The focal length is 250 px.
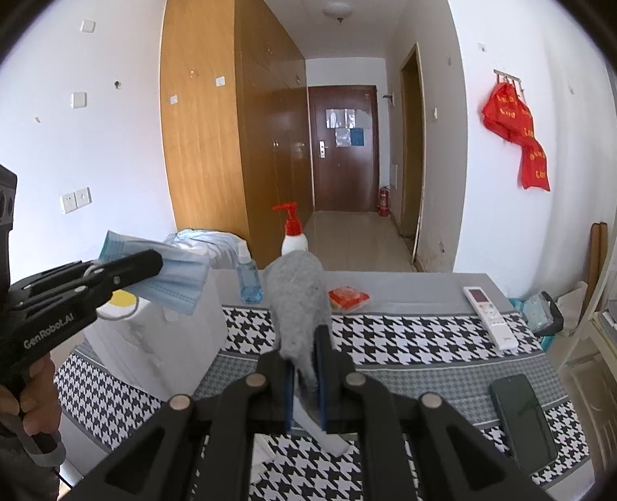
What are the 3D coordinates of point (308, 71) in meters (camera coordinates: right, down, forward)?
(0.007, -2.794, 3.127)

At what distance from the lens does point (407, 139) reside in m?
2.366

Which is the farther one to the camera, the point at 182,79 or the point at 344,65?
the point at 344,65

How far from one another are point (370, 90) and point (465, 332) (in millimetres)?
3824

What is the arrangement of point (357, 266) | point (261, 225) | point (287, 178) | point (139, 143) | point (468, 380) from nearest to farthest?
point (468, 380) < point (139, 143) < point (261, 225) < point (357, 266) < point (287, 178)

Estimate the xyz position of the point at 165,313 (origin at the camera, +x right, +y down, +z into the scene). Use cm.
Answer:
(-16.3, 7.0, 24.4)

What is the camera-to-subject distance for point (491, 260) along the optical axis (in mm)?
1219

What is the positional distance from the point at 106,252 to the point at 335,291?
1.336ft

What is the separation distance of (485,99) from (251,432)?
1.534m

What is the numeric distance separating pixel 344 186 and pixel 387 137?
1048 millimetres

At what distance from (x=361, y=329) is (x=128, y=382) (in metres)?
0.402

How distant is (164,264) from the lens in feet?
0.513

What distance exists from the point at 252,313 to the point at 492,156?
1385 millimetres

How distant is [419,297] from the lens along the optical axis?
473mm

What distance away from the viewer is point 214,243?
4.706 ft

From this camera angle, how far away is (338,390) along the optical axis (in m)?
0.072

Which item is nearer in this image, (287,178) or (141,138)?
(141,138)

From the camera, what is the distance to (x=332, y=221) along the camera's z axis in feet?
11.480

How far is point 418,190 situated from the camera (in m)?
2.553

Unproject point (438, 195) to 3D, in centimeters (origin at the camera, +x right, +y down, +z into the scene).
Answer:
(91.1, -39.8, 155.5)

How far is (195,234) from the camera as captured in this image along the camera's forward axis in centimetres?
154.5

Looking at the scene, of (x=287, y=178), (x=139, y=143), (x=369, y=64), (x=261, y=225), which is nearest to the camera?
(x=139, y=143)

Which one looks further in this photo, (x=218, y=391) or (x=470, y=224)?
(x=470, y=224)
